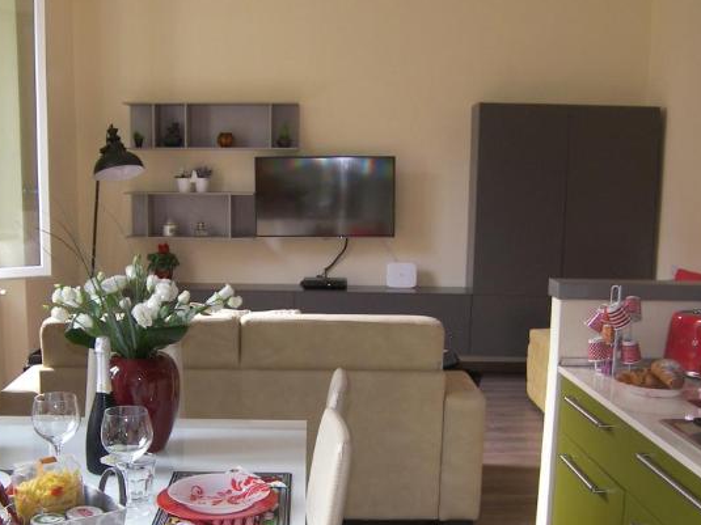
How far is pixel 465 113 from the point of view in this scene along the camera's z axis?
672 centimetres

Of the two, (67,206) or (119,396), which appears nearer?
(119,396)

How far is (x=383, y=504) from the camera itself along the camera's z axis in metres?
3.57

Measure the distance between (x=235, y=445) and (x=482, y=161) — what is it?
4390 mm

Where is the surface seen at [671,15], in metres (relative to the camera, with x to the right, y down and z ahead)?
(2.11, -1.62, 6.40)

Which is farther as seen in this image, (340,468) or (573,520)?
(573,520)

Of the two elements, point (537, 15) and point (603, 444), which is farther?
point (537, 15)

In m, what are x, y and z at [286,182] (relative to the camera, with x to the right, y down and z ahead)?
(-0.45, -0.55, 6.45)

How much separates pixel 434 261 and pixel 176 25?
97.5 inches

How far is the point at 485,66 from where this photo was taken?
264 inches

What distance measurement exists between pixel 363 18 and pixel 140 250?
2271 millimetres

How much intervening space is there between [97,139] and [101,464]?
16.3 feet

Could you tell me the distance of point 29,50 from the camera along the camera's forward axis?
16.1 feet

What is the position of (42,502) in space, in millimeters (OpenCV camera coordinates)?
(-505, 392, 1452)

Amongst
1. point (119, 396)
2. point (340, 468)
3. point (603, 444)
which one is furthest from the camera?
point (603, 444)

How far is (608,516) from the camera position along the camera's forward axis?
2382 millimetres

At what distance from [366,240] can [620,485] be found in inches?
178

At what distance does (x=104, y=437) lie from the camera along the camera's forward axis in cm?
172

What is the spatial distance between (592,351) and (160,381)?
134cm

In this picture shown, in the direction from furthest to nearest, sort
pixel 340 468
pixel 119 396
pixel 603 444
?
pixel 603 444 → pixel 119 396 → pixel 340 468

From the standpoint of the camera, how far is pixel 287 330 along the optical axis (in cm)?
343

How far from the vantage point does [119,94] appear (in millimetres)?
6611

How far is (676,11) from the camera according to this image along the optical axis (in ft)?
20.7
